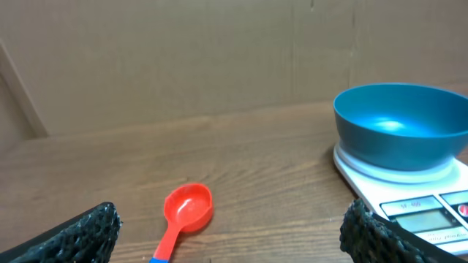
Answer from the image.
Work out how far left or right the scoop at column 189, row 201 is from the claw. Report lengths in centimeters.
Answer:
Left: 6.4 cm
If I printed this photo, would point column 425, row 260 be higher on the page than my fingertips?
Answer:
No
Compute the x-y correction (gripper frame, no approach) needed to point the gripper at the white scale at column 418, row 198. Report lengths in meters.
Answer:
Right: 0.218 m, down: 0.121 m
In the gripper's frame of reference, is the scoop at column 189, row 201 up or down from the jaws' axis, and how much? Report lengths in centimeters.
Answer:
Down: 16.2 cm
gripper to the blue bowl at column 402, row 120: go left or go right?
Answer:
Right
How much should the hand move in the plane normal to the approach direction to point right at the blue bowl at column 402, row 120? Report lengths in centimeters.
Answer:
Right: 27.0 cm, down: 7.9 cm
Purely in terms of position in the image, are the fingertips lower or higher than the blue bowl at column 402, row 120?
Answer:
Lower
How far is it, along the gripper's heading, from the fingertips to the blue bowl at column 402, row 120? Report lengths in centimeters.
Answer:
27.9 cm
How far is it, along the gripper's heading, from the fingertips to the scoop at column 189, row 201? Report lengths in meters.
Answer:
0.186 m
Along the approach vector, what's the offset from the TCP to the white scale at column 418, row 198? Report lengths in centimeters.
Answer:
14.5 cm
